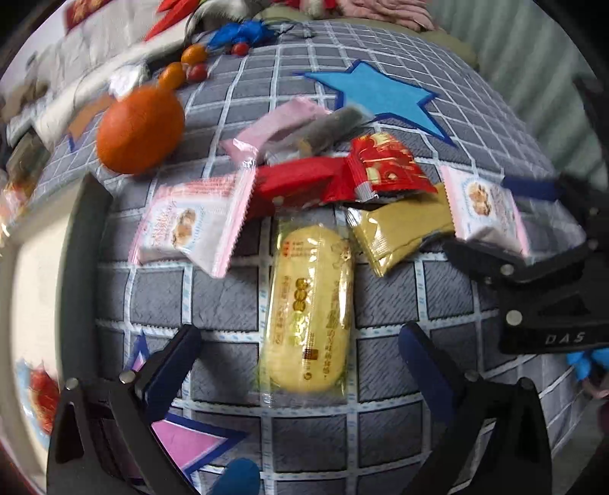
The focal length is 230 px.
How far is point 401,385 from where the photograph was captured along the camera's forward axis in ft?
0.328

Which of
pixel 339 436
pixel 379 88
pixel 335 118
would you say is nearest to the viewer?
pixel 339 436

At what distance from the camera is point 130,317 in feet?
0.359

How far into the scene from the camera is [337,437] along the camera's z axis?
91mm

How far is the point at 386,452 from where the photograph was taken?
8.6 cm

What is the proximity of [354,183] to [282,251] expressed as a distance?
0.052 meters

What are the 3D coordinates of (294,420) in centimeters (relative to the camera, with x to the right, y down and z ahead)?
(-0.2, 7.8, 9.5)

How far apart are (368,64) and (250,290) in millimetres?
294

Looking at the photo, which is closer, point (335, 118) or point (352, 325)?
point (352, 325)

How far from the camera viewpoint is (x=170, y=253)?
10.6 cm

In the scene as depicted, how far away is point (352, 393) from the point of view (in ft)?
0.327

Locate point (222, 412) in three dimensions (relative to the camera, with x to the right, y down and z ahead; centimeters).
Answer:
(-3.9, 7.7, 9.5)

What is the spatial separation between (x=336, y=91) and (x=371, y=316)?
0.646ft

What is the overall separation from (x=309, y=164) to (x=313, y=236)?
4.1 centimetres

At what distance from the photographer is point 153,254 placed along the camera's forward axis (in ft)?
0.374

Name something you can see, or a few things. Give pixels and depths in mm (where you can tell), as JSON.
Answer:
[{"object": "gold packet", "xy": [404, 229], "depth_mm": 111}, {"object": "beige tray", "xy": [82, 248]}, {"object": "yellow cake packet", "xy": [308, 305], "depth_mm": 101}, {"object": "red snack", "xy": [42, 392]}, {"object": "large orange", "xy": [139, 130], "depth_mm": 105}]

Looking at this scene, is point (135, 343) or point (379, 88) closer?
point (135, 343)

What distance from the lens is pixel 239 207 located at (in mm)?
104
